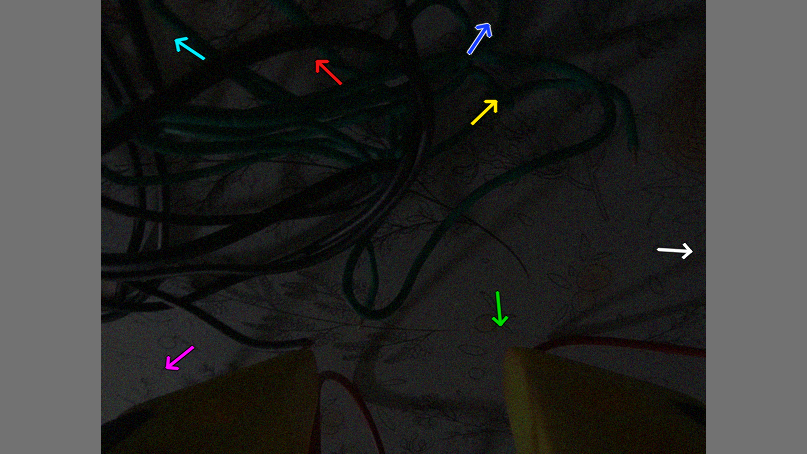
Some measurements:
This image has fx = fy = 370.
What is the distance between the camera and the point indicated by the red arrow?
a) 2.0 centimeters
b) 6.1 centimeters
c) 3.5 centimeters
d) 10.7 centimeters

d) 10.7 centimeters

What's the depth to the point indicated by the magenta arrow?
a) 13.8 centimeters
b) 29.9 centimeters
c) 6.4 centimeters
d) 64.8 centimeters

a) 13.8 centimeters

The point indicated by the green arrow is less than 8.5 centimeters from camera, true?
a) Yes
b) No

b) No

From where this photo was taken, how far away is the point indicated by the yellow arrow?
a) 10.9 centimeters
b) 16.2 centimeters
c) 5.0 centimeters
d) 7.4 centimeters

a) 10.9 centimeters

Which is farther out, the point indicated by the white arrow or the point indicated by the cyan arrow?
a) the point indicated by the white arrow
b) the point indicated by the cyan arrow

a) the point indicated by the white arrow

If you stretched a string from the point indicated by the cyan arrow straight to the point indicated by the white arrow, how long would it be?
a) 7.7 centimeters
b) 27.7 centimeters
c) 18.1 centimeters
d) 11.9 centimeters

c) 18.1 centimeters

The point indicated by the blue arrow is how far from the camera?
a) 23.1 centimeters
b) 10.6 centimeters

b) 10.6 centimeters

